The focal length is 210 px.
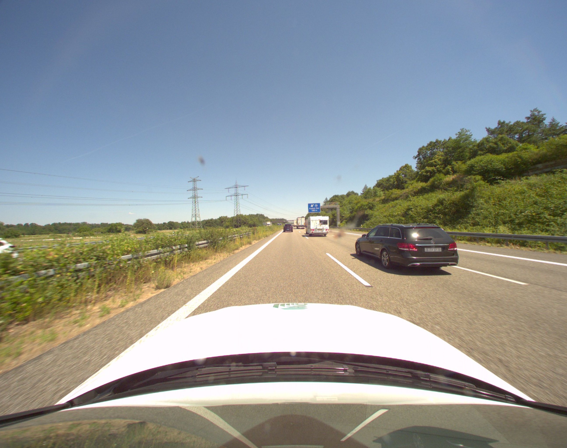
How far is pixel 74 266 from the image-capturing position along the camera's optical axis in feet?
14.0

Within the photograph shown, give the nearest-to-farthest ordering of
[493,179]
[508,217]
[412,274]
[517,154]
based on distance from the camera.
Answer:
[412,274] → [508,217] → [517,154] → [493,179]

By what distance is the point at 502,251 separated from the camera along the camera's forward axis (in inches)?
414

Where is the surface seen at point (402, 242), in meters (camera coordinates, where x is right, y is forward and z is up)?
(3.35, 6.19, -0.57)

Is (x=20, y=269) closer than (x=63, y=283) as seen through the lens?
Yes

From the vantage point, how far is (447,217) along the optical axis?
23.6m

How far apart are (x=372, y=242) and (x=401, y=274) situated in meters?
2.28

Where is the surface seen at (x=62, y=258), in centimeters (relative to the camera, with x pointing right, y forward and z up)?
(-438, 412, -69)

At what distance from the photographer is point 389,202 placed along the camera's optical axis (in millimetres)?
49604

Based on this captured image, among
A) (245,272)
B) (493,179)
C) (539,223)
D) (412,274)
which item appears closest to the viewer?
(412,274)

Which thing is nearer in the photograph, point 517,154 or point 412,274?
point 412,274

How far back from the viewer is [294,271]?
6.81 meters

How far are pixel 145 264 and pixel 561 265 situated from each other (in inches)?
517

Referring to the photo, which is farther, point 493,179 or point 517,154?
point 493,179

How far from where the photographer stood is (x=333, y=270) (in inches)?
269

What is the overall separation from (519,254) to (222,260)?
13.2m

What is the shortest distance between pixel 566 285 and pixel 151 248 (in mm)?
11073

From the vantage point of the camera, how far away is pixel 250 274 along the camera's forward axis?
6.51m

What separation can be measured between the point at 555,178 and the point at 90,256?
29348 mm

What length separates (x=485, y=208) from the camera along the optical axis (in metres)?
19.7

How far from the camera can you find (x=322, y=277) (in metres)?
6.02

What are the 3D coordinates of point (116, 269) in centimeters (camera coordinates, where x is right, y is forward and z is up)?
(-416, 516, -112)

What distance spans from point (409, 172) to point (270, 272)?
79610 mm
